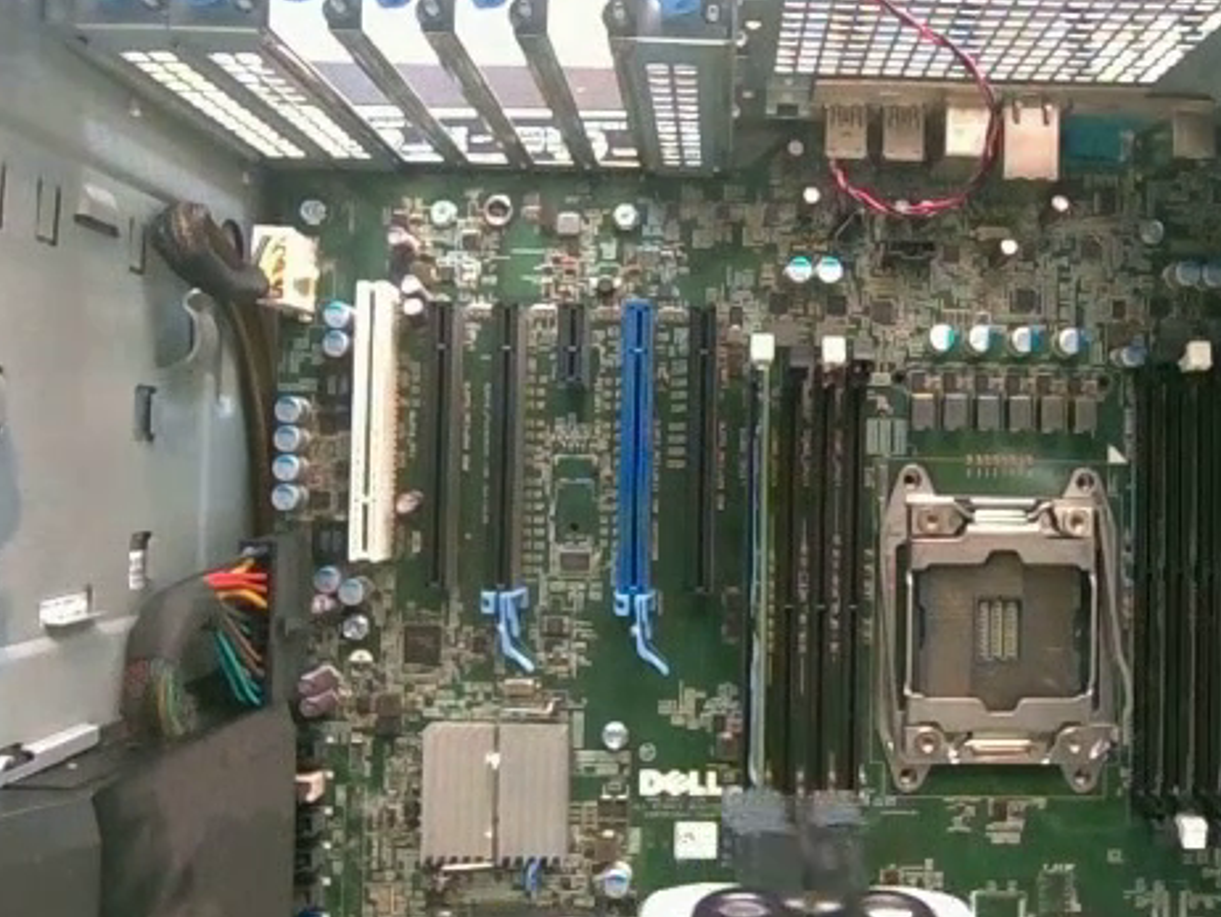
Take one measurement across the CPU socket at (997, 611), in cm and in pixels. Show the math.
Physical span ≈ 8.5 cm
Endpoints: (997, 498), (997, 762)
Apparent span = 762 − 498 = 264 px
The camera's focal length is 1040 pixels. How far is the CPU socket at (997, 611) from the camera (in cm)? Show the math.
Distance from the camera = focal length × physical span / apparent span = 1040 × 8.5 / 264 = 33.5 cm
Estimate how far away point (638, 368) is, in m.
0.333
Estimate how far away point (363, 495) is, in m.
0.322
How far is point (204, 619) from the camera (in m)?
0.277
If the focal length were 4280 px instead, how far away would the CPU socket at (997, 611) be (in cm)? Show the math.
Distance from the camera = focal length × physical span / apparent span = 4280 × 8.5 / 264 = 137.8 cm
